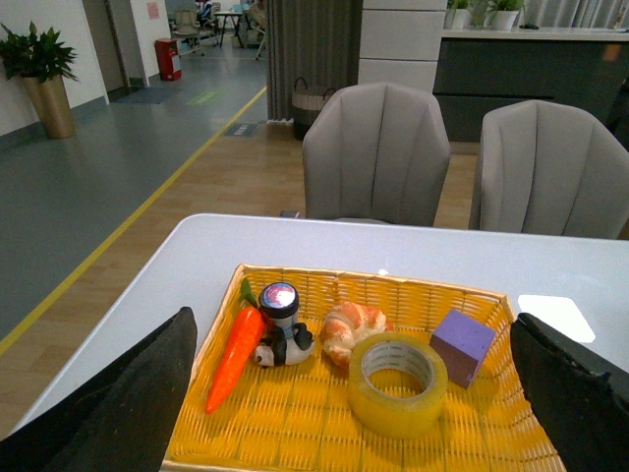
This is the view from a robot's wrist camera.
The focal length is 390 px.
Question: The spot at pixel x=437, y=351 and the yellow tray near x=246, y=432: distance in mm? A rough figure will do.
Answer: 238

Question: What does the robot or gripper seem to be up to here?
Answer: Perhaps reaching to pick up an item

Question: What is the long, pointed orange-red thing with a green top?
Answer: A toy carrot

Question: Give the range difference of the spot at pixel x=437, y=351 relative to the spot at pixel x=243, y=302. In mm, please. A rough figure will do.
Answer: -74

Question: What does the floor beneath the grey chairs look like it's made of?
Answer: It looks like wood or wood-effect planks.

